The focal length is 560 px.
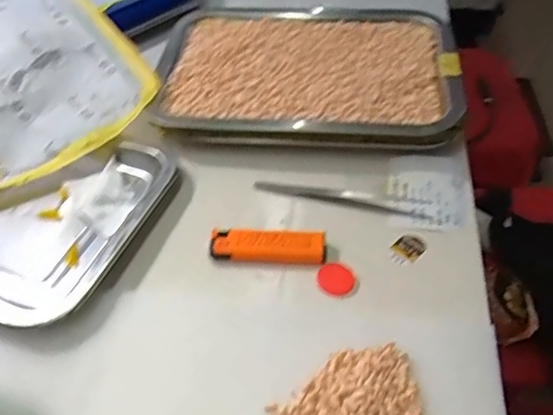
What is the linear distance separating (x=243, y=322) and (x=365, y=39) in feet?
0.985

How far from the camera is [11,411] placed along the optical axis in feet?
1.045

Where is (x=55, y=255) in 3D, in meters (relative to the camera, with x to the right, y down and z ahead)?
(-0.157, 0.035, 0.393)

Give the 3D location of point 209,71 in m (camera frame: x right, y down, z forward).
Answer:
(-0.060, -0.121, 0.505)

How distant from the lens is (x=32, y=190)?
1.436 feet

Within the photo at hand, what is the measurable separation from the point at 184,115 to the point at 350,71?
0.493 feet

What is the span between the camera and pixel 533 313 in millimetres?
586

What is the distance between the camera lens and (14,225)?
41.4 cm

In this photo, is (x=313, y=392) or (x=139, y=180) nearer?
(x=313, y=392)

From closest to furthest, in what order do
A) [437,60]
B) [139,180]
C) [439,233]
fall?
[439,233] < [139,180] < [437,60]

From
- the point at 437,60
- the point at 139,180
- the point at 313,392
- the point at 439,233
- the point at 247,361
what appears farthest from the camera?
the point at 437,60

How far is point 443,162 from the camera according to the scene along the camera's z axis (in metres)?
0.449

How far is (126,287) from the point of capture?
1.229 ft

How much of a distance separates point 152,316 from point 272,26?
0.331 metres

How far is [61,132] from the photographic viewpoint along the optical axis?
1.516ft

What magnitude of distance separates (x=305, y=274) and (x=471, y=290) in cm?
11.2

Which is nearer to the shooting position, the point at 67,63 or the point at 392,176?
the point at 392,176

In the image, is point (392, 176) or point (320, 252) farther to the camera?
point (392, 176)

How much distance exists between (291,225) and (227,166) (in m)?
0.078

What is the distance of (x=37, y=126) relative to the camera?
472 mm

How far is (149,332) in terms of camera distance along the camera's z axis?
356mm

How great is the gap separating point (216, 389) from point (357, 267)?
0.127 m

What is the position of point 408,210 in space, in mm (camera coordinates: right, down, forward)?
(98, 2, 414)
